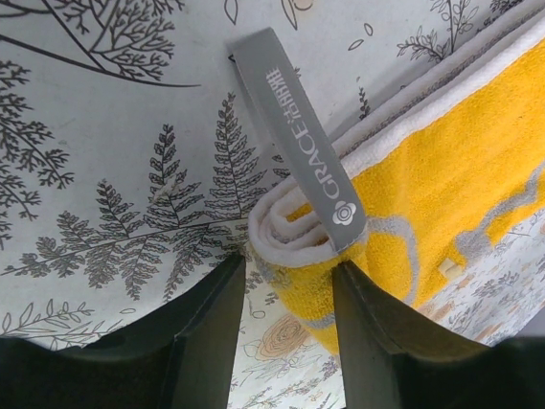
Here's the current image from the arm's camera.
> Find the distance between point column 269, row 14 and the camera.
3.9 inches.
> Which is further into the scene, point column 8, row 216 or point column 427, row 220?
Point column 427, row 220.
> For this image, determine the depth of point column 135, row 16.
3.3 inches.
> In terms of distance from the camera, by what margin does point column 430, row 174 exceed point column 96, row 37?
2.7 inches.
> Now find how far point column 96, row 37 is from point column 269, row 14.
1.6 inches.
> Measure how far point column 82, row 86 and point column 430, row 174 are from each other.
4.7 inches.
> Estimate depth: point column 82, row 86.
3.4 inches.
